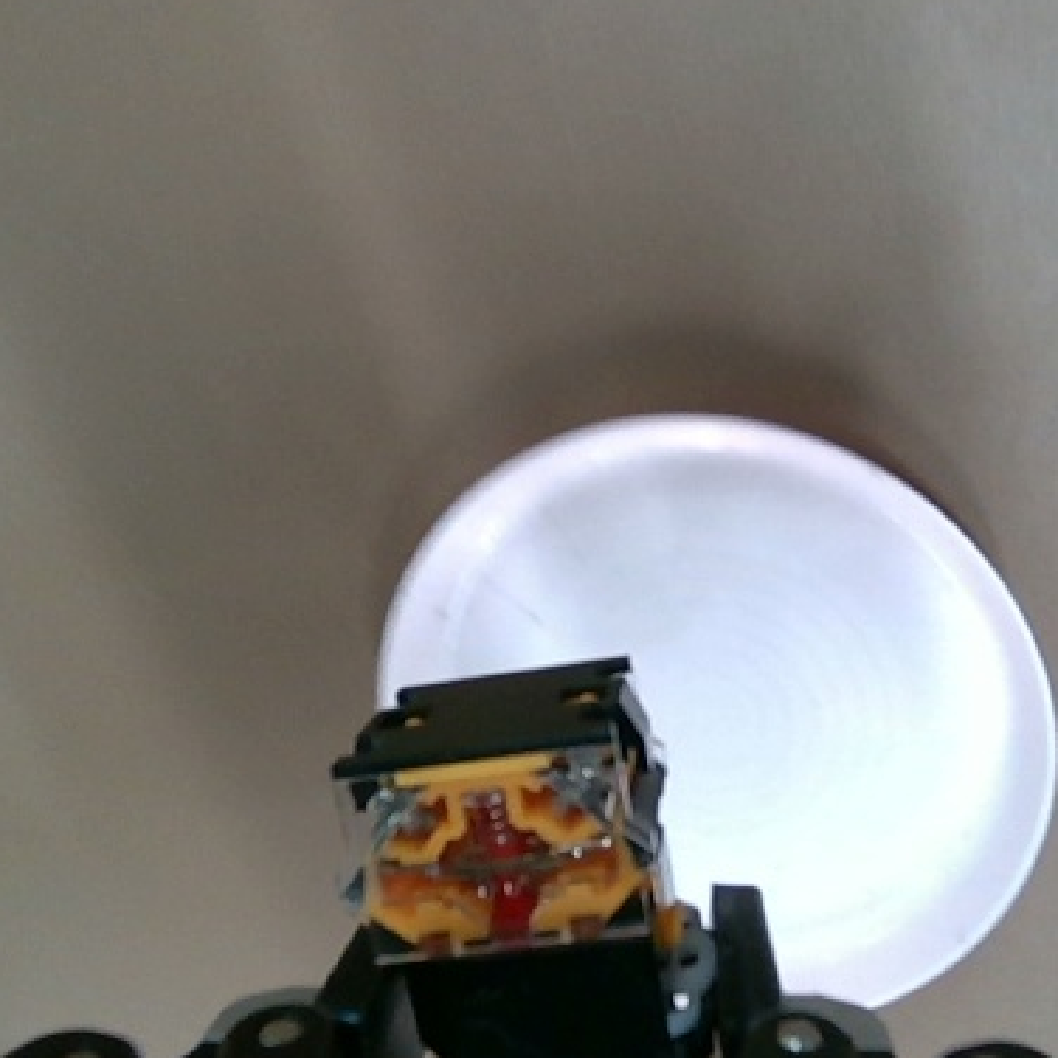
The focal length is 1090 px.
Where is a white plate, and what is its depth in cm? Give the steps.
Location: (839, 662)
Edge pixels: (486, 478), (1028, 867)
Span in pixels = √((1028 - 486)² + (867 - 478)²) = 667 px
Actual span ≈ 17.5 cm
Depth = focal length · actual span / span in pixels = 1090 · 17.5 / 667 = 28.6 cm
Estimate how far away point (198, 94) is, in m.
0.281
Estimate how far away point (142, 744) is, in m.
0.352
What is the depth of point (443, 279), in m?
0.285
